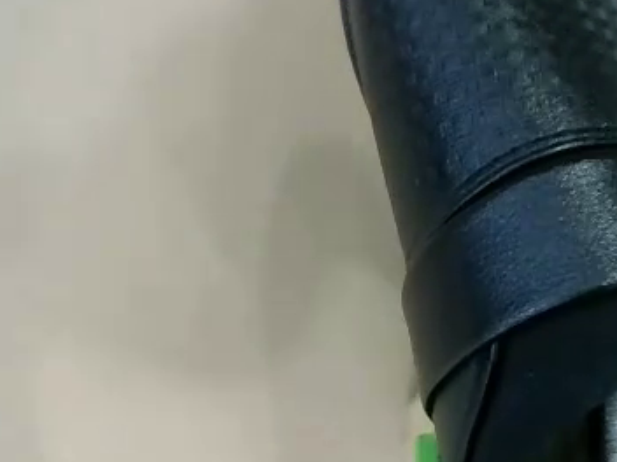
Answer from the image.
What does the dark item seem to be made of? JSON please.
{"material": "leather or imitation leather"}

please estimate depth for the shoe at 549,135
97mm.

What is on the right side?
Dark, shiny item with a band, likely a shoe

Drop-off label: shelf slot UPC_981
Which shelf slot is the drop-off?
The drop-off is shelf slot UPC_981.

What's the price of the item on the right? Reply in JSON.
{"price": null, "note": "can't tell from the photo"}

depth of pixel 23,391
402mm.

